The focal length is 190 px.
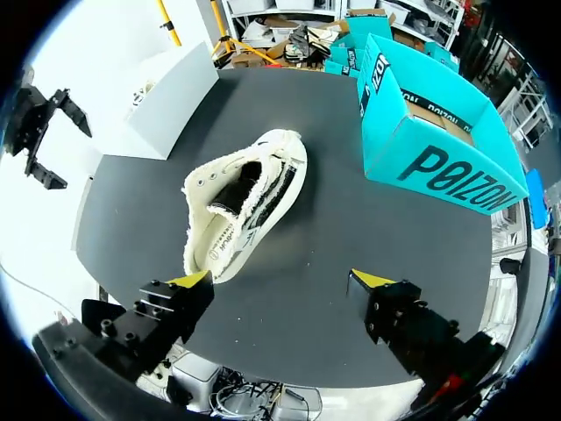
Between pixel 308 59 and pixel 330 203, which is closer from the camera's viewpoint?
pixel 330 203

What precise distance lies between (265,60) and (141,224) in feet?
6.503

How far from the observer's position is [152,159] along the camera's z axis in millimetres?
341

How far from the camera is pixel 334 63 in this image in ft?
3.157

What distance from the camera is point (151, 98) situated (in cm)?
23.1

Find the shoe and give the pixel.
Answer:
[241,202]

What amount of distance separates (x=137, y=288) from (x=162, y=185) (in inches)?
8.73

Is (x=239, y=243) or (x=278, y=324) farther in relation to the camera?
(x=278, y=324)

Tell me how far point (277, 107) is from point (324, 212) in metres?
0.243

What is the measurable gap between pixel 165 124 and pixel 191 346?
0.428 meters

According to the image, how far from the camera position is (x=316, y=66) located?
4.311ft

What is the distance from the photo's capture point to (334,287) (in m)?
0.243

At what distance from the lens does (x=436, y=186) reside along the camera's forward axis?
8.99 inches

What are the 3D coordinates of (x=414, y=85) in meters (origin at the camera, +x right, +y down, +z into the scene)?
(0.324, -0.301, 0.284)

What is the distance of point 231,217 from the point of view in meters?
0.208

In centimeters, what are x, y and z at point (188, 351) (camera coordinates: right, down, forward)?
(-16.8, 25.5, 22.4)

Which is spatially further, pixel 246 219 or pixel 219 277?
pixel 219 277

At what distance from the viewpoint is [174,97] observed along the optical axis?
0.290 meters

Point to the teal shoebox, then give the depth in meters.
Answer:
(429,132), 0.142 meters
